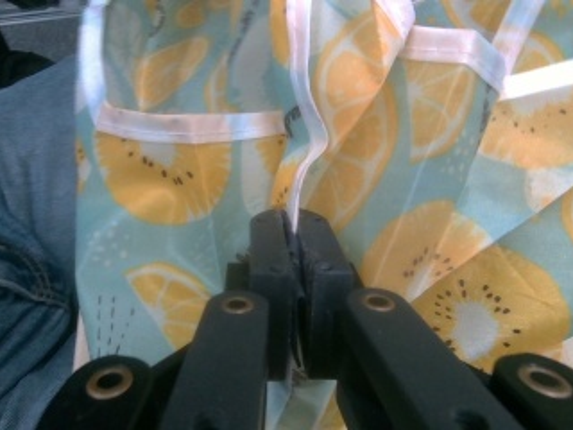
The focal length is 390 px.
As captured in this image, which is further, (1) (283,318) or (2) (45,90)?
(2) (45,90)

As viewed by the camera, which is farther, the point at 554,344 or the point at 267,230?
the point at 554,344

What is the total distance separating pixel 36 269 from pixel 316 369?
0.210 m

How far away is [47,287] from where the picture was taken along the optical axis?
22.2 centimetres

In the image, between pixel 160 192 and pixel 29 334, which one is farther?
pixel 29 334

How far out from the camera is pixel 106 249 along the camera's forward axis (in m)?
0.128

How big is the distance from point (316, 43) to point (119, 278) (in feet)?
0.329

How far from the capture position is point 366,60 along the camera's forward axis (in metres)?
0.127

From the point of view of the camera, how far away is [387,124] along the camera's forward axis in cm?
13.5

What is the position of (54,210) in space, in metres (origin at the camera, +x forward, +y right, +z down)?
(0.240, -0.151, -0.003)

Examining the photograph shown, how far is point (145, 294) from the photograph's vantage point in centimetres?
12.7

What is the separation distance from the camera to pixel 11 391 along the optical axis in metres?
0.192

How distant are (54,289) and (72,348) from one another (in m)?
0.039

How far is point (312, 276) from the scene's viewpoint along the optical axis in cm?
8.0

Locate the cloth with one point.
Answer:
[371,135]

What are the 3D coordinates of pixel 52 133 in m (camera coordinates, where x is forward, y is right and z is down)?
(0.250, -0.159, -0.055)

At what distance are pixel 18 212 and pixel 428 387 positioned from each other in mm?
263

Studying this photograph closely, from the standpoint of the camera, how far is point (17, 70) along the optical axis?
1.137ft
